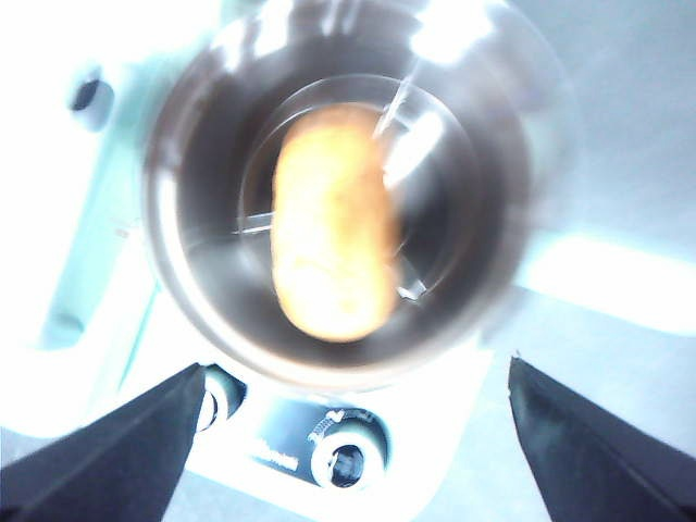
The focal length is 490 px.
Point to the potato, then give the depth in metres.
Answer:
(332, 235), 0.187 metres

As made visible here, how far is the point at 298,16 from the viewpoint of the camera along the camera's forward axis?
0.19 m

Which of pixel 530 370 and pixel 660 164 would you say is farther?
pixel 660 164

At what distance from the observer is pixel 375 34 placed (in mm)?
196

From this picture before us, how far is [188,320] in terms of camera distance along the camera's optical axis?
195 mm

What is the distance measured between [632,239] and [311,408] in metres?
0.20

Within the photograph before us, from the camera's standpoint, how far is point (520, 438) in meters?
0.12

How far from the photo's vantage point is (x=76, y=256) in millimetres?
229

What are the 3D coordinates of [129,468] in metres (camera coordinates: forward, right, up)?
(0.089, -0.041, -0.038)

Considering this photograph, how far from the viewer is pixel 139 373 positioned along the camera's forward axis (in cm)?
27.8

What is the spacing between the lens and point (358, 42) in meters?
0.20

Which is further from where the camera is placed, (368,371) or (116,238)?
(116,238)

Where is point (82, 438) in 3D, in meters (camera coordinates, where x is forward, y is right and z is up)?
(0.085, -0.048, -0.031)

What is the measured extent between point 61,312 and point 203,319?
81mm

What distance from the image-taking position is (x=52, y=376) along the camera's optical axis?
247 mm

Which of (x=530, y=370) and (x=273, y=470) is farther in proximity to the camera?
(x=273, y=470)

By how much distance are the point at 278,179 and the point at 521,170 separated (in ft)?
0.32

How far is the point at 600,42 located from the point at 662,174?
83mm
